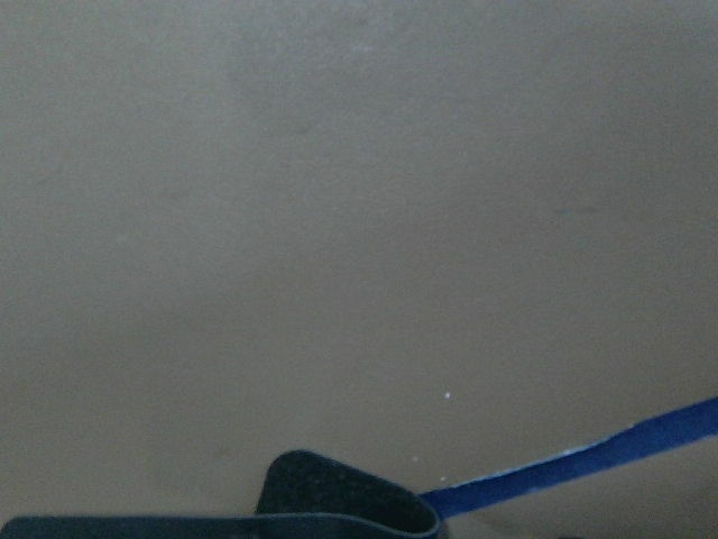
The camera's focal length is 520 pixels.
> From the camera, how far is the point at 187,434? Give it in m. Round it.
0.16 m
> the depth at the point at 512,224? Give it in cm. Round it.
14 cm
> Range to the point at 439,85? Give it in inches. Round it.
6 in
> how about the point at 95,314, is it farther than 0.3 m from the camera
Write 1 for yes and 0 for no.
0
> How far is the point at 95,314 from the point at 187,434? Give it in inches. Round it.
2 in
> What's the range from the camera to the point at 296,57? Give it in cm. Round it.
15 cm
